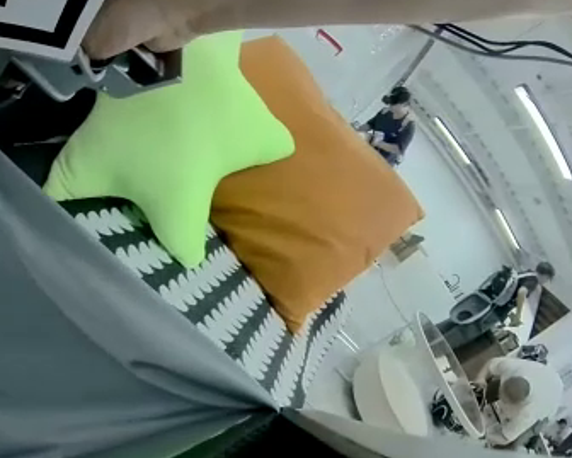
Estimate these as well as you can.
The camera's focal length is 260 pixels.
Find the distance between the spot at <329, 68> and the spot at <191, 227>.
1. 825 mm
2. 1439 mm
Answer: 1
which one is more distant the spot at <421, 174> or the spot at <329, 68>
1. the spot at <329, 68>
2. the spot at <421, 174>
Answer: 2
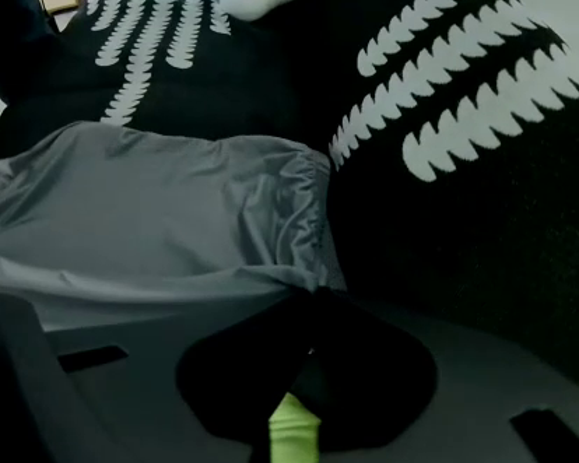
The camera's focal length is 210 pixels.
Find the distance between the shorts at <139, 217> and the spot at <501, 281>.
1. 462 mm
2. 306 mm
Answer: 2
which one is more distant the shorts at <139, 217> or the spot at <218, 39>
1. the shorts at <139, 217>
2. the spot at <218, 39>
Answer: 2
